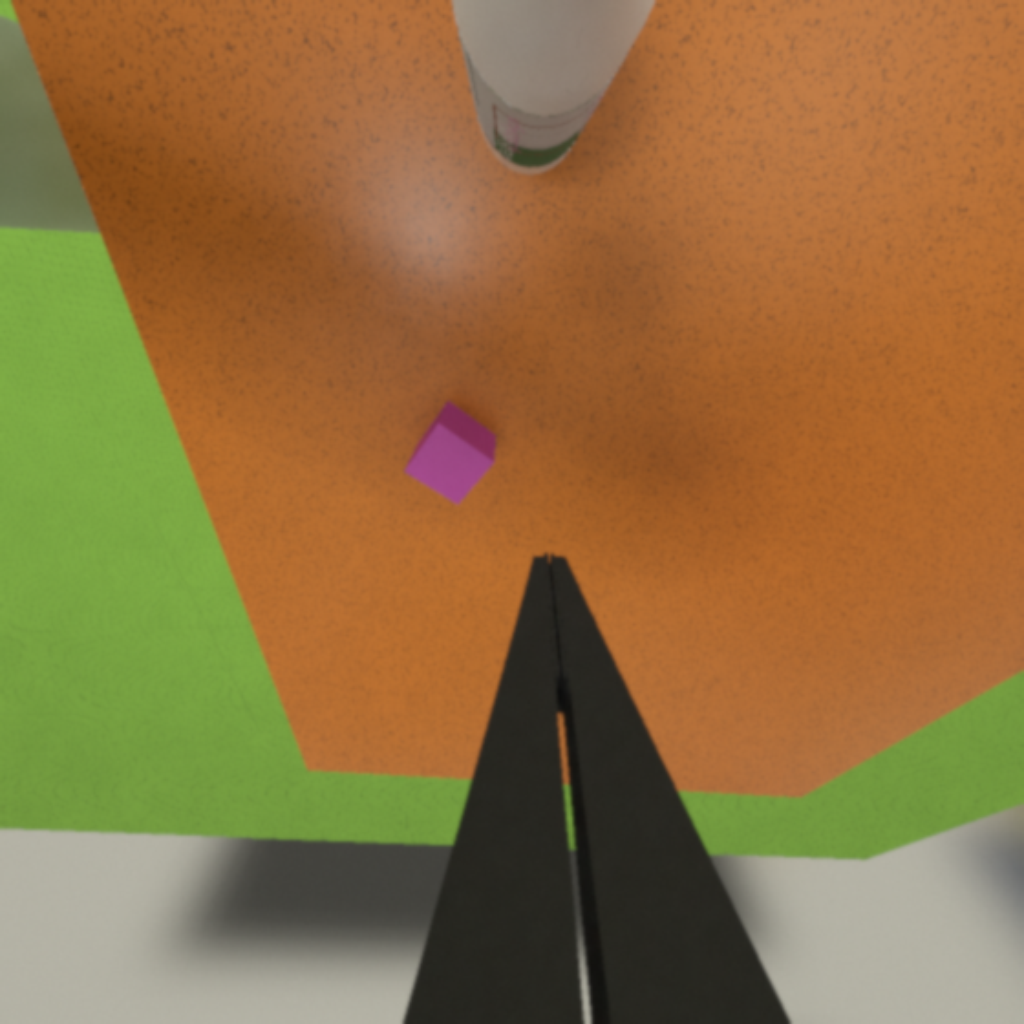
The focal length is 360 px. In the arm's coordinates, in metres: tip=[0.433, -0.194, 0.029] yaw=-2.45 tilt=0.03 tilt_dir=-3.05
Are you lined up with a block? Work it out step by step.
Block: at (452, 454)
Where the gripper would land: (528, 421)
Error right in the picture ≈ -0.042 m
Error up in the picture ≈ -0.004 m
Picture right, in the arm's axes = (cos(yaw), sin(yaw)) = (cos(-2.45), sin(-2.45)) = (-0.770, -0.638)
Picture up, in the arm's axes = (-sin(yaw), cos(yaw)) = (0.638, -0.770)
Move = error right × picture right + error up × picture up = -0.042 × (-0.770, -0.638) + (-0.004) × (0.638, -0.770) = (0.030, 0.030) m
New position = tip + move = (0.433, -0.194) + (0.030, 0.030) = (0.463, -0.164) m
Length of the move = √(0.030² + 0.030²) = 0.042 m
Lined up (within 0.02 m)? 0.042 ≥ 0.02, so no
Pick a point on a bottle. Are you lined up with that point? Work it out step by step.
Bottle: at (542, 70)
Where the gripper would land: (528, 421)
Error right in the picture ≈ -0.005 m, ignoring height (the point only appears right of the landing spot because of the viewpoint)
Error up in the picture ≈ 0.113 m
Picture right, in the arm's axes = (cos(yaw), sin(yaw)) = (cos(-2.45), sin(-2.45)) = (-0.770, -0.638)
Picture up, in the arm's axes = (-sin(yaw), cos(yaw)) = (0.638, -0.770)
Move = error right × picture right + error up × picture up = -0.005 × (-0.770, -0.638) + 0.113 × (0.638, -0.770) = (0.076, -0.084) m
New position = tip + move = (0.433, -0.194) + (0.076, -0.084) = (0.509, -0.278) m
Length of the move = √(0.076² + (-0.084)²) = 0.113 m
Lined up (within 0.02 m)? 0.113 ≥ 0.02, so no
